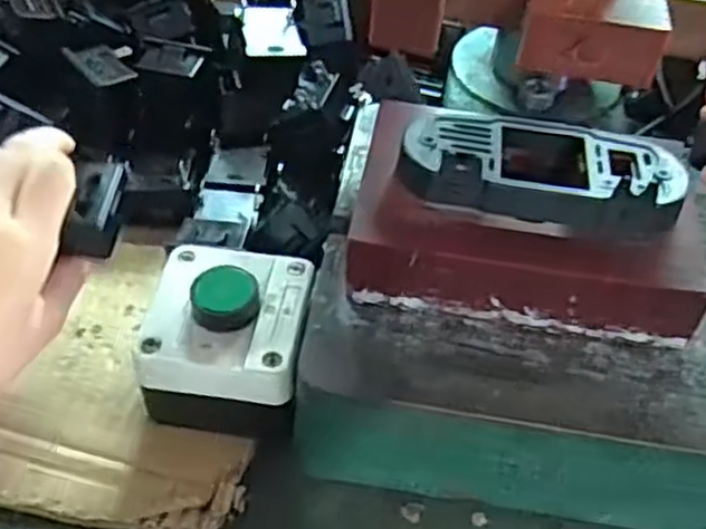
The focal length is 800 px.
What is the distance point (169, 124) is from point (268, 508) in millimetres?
212

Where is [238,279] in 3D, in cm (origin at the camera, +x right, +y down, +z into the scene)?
(-4.9, 0.6, 34.2)

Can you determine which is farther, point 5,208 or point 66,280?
point 66,280

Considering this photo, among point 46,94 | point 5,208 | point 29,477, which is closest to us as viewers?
point 5,208

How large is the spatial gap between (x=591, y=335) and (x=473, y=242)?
2.53 inches

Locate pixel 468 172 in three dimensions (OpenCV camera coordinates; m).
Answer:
(0.045, -0.036, 0.314)

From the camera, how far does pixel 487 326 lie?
13.20 inches

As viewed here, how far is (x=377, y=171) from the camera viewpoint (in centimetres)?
33.7

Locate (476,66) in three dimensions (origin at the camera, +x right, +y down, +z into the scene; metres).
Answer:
(0.072, -0.115, 0.464)

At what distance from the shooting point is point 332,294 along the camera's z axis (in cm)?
34.0

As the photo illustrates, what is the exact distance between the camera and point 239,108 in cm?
45.5

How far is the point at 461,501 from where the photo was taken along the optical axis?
1.156 feet

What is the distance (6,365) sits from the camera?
315 millimetres

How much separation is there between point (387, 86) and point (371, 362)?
0.189m

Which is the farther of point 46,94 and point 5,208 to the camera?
point 46,94

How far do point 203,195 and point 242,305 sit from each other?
0.105 meters

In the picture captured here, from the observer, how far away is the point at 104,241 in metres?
0.356

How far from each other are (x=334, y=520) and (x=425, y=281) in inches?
4.33

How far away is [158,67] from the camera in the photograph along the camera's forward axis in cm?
42.8

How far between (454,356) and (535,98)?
181mm

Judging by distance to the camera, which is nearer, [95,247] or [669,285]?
[669,285]

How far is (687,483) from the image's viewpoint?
310 millimetres

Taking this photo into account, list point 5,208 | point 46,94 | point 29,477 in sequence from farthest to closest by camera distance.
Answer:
point 46,94 > point 29,477 > point 5,208
